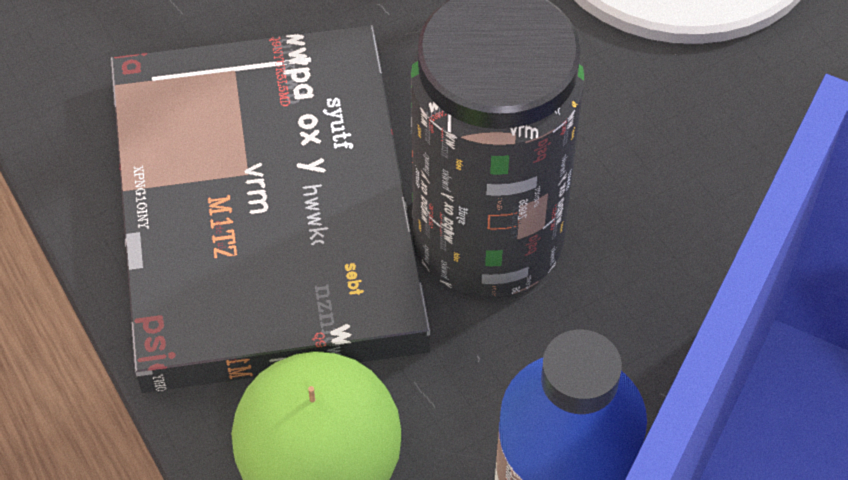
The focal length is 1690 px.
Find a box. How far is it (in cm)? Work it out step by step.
Location: (263, 208)
Endpoints: (124, 225), (402, 186)
Size in pixels = sqrt((402 - 124)**2 + (225 - 186)**2) = 281 px
Real size ~ 13.8 cm
Depth = focal length * real size / size in pixels = 1690 * 13.8 / 281 = 83.0 cm
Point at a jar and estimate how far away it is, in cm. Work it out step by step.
Location: (494, 142)
Endpoints: (412, 148), (575, 148)
Size in pixels = 575 - 412 = 163 px
Real size ~ 7.3 cm
Depth = focal length * real size / size in pixels = 1690 * 7.3 / 163 = 75.7 cm
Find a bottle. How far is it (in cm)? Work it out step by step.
Location: (571, 415)
Endpoints: (502, 405), (643, 405)
Size in pixels = 643 - 502 = 141 px
Real size ~ 5.6 cm
Depth = focal length * real size / size in pixels = 1690 * 5.6 / 141 = 67.1 cm
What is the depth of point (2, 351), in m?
1.837
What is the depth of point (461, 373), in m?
0.808
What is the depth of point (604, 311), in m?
0.826
